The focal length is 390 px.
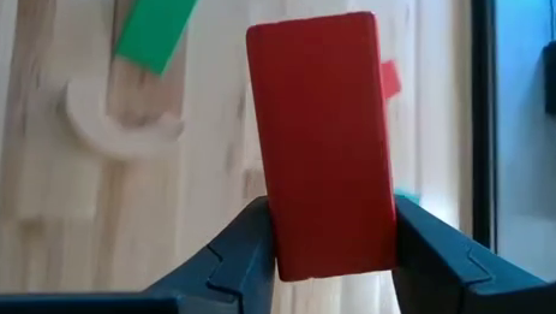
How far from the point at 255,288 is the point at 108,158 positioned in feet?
0.561

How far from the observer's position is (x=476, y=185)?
0.417 m

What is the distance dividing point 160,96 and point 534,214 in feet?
9.034

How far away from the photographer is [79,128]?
212 millimetres

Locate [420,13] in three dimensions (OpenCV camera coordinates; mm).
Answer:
(144, -144, 382)

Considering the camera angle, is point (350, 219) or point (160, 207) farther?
point (160, 207)

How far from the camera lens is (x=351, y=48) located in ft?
0.276

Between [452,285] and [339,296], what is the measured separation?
0.261m

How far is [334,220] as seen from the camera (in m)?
0.090

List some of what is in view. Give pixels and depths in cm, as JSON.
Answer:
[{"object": "red block", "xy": [323, 143], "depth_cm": 8.7}]

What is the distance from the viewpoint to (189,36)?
0.812 feet

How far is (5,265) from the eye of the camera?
19.2 centimetres

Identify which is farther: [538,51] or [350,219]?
[538,51]

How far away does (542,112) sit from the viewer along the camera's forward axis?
97.39 inches

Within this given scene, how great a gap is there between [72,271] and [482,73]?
423mm

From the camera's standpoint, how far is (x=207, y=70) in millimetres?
253

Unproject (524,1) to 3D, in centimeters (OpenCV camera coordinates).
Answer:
(157.7, -99.1, 239.2)

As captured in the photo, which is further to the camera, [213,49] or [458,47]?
[458,47]
